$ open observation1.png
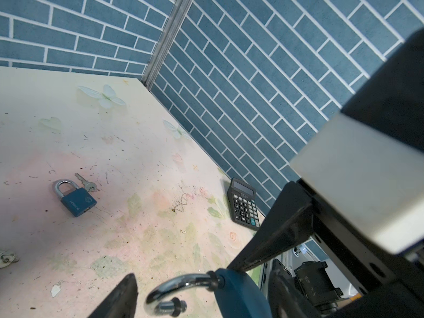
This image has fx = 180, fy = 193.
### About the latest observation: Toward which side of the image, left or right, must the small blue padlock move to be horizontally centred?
right

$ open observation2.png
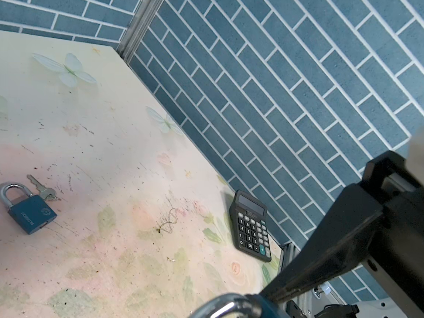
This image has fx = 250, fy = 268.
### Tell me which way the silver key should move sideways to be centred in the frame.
right

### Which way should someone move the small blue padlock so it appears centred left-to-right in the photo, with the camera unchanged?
right

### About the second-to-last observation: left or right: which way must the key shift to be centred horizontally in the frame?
right

